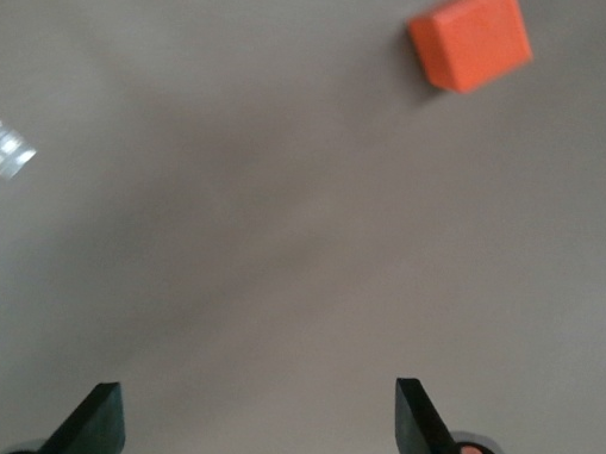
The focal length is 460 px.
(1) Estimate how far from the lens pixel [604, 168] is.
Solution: 0.374 m.
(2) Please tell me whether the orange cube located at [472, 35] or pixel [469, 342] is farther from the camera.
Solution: Pixel [469, 342].
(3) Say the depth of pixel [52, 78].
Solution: 0.294 m.
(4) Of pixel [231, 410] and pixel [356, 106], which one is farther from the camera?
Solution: Pixel [231, 410].
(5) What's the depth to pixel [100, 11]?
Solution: 0.282 m.
